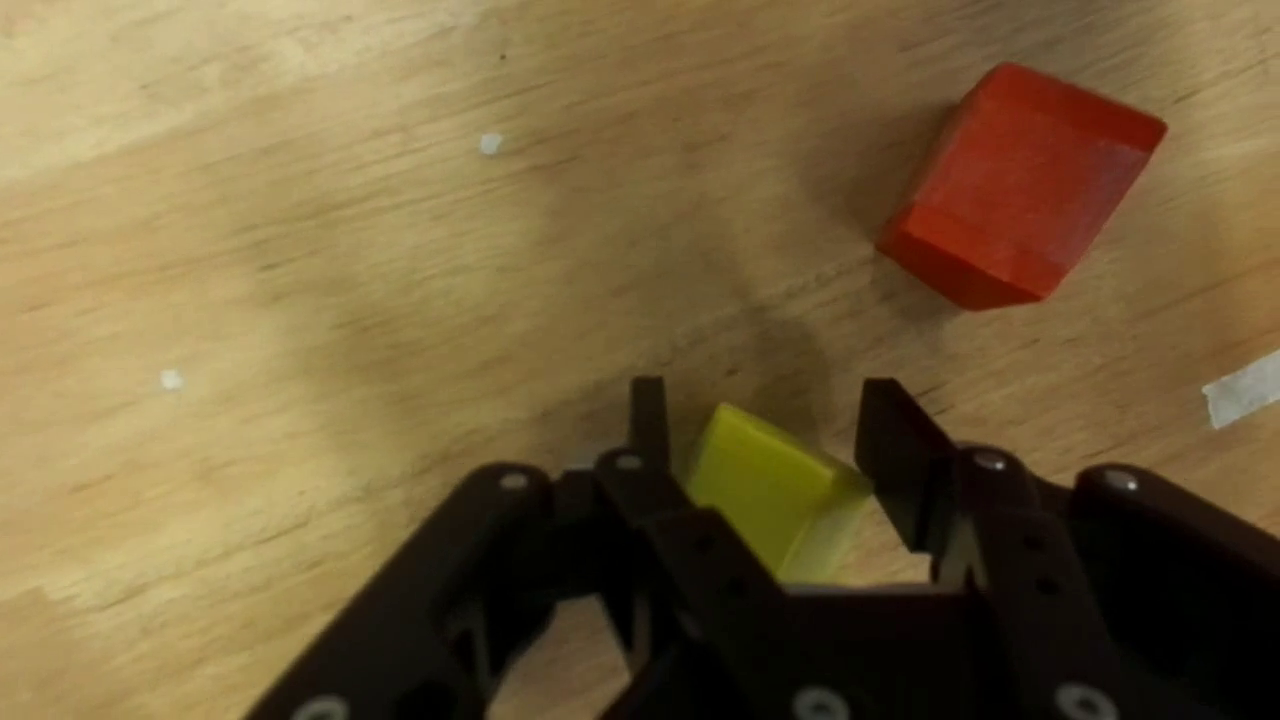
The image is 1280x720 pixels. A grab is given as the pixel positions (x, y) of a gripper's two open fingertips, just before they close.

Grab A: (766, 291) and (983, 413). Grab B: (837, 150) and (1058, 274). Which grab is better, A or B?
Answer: B

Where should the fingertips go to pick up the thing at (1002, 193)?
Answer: [[780, 222], [1142, 182]]

